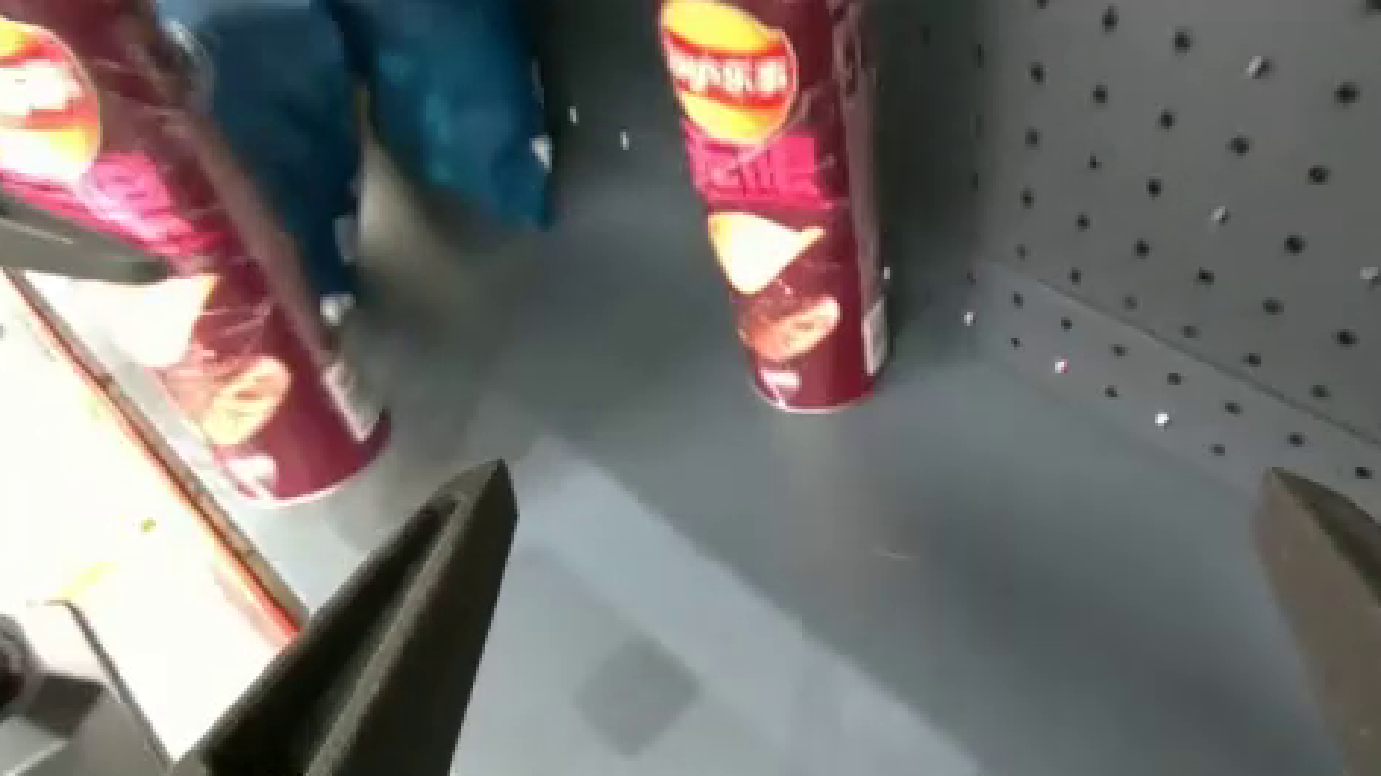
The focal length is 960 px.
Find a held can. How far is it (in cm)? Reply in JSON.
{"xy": [151, 236], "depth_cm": 27.7}
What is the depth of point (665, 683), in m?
0.374
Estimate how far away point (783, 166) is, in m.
0.329
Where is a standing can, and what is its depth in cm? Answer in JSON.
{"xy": [780, 189], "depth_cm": 33.6}
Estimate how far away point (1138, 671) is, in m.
0.354
